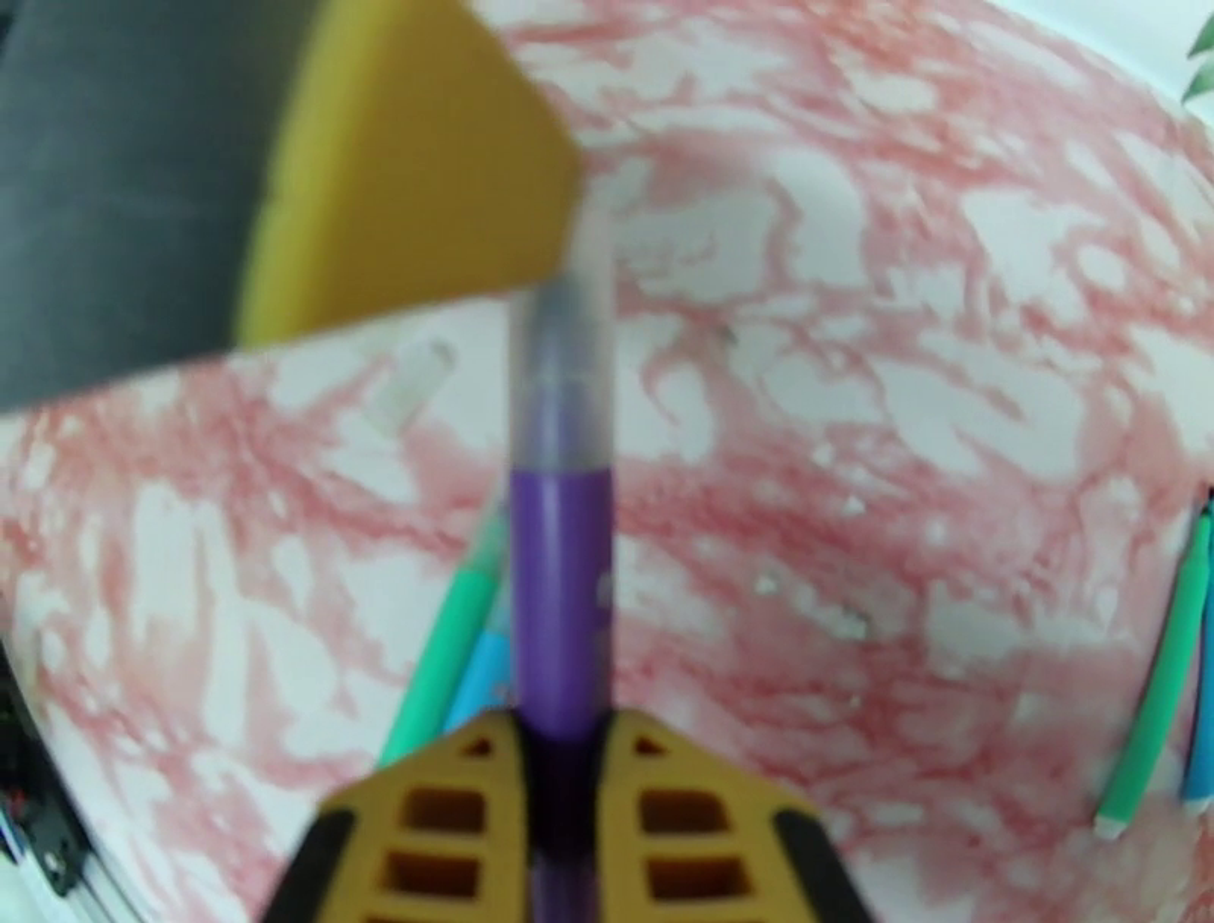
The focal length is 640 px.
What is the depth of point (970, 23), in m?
0.259
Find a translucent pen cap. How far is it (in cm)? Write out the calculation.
Position in the image: (562, 334)
Endpoints: (510, 345), (613, 345)
Apparent span = 613 − 510 = 103 px
True span ≈ 1.3 cm
Depth = focal length × true span / apparent span = 640 × 1.3 / 103 = 8.1 cm
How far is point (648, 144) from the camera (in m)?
0.263
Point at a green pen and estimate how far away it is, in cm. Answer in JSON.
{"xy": [469, 597], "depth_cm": 18.7}
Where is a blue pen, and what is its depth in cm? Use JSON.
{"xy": [486, 680], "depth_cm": 17.5}
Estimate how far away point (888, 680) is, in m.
0.158
